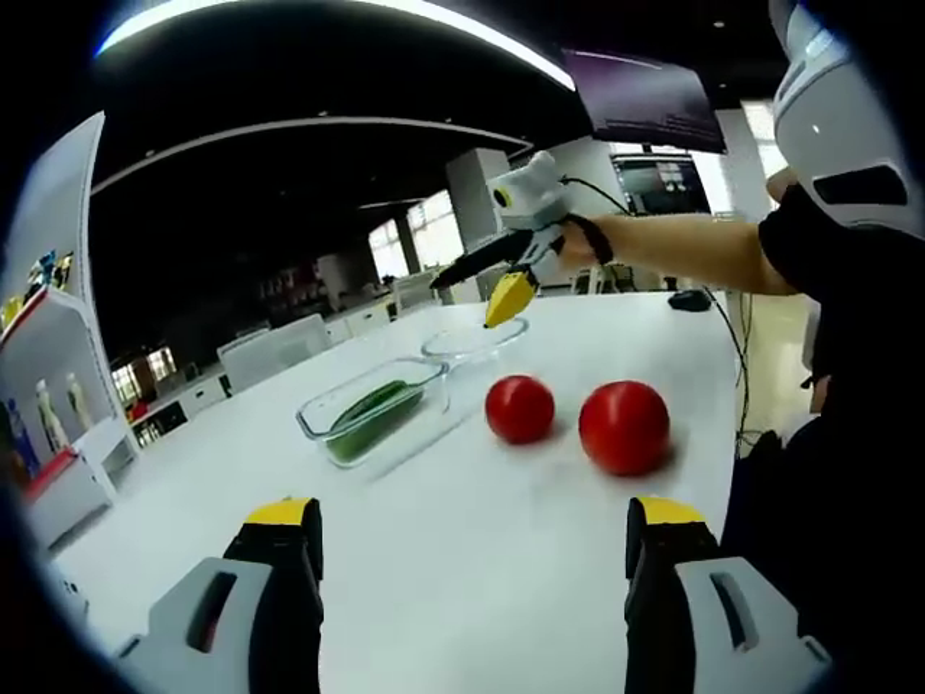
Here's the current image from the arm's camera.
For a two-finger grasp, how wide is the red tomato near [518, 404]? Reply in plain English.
From the image, the width of the red tomato near [518, 404] is estimated at 6.4cm.
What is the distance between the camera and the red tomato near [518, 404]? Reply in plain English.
The picture puts the red tomato near [518, 404] at a depth of 27.0cm.
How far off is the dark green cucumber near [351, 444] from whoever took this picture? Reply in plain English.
The range from the camera to the dark green cucumber near [351, 444] is 31.5cm.
